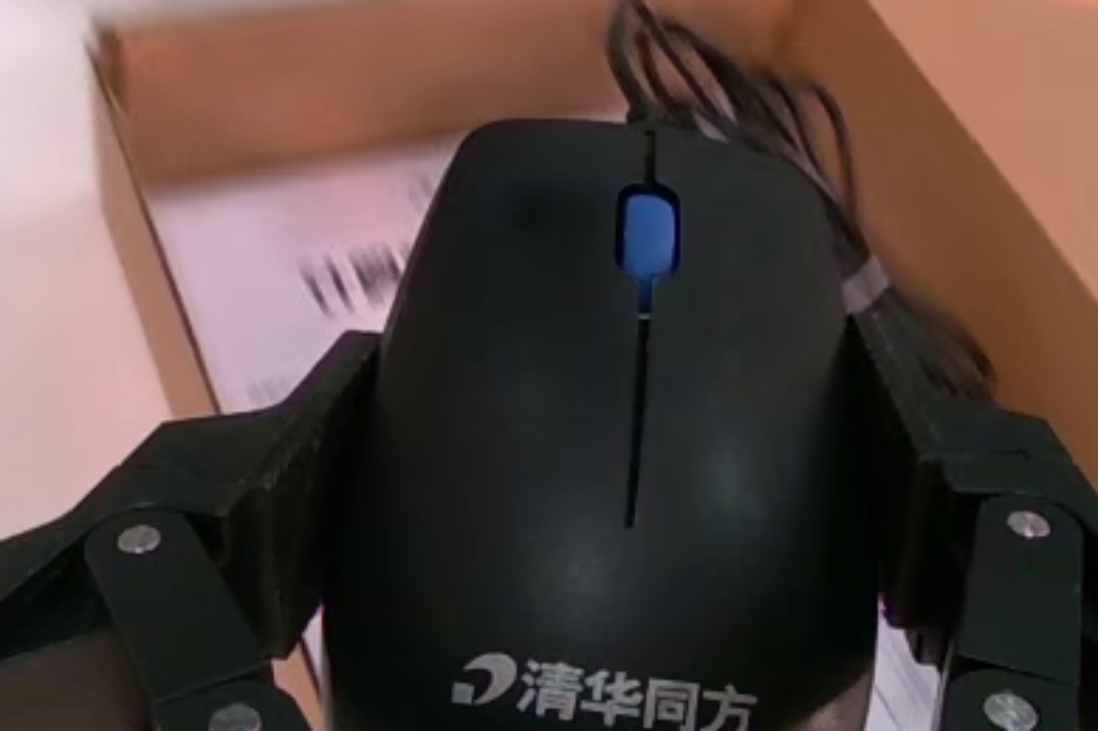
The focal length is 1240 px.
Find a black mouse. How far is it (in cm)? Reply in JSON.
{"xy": [599, 613], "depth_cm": 11.9}
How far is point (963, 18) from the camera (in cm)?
31.7
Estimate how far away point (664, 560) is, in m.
0.122
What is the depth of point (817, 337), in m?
0.145
